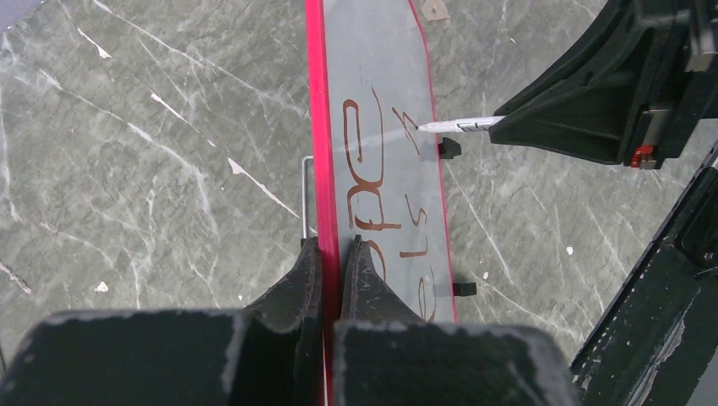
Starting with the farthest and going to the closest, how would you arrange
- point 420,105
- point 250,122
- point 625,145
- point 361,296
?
point 250,122 → point 420,105 → point 625,145 → point 361,296

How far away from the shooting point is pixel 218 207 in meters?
0.39

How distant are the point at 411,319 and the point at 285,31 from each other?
42.6 cm

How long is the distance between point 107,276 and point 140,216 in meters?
0.07

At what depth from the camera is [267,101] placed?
1.338ft

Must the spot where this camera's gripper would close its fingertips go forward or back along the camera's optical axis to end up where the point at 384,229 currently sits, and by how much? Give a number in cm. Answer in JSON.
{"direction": "forward", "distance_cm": 3.7}

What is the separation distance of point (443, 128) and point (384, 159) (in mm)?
98

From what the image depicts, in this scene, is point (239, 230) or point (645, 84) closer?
point (645, 84)

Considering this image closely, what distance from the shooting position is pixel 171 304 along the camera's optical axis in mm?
367

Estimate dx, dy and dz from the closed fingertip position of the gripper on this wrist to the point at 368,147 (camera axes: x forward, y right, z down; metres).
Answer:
(0.028, 0.011, -0.045)

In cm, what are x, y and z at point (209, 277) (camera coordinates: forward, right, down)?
(37.4, -15.3, 7.4)

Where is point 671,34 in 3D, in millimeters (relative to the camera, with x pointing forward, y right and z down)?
(152, 132, -72)

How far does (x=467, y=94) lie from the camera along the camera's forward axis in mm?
434

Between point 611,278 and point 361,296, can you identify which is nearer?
point 361,296

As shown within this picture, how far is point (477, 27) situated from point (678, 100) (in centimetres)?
32.4

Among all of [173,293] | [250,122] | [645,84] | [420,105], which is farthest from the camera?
[250,122]

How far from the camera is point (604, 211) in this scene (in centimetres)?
42.9

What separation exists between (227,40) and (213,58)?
0.090ft

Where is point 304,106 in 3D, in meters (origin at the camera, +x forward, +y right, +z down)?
(0.411, -0.060, -0.112)

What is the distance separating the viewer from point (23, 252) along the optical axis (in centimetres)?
36.0

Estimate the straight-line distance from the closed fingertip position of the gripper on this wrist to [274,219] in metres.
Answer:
0.25

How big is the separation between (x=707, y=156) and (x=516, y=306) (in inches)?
12.58

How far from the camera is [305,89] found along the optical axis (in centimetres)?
41.5

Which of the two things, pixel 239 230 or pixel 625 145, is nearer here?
pixel 625 145

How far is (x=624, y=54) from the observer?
168 millimetres

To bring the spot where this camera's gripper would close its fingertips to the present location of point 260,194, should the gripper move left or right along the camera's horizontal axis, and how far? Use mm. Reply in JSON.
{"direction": "left", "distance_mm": 99}

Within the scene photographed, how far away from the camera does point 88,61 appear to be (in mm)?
395
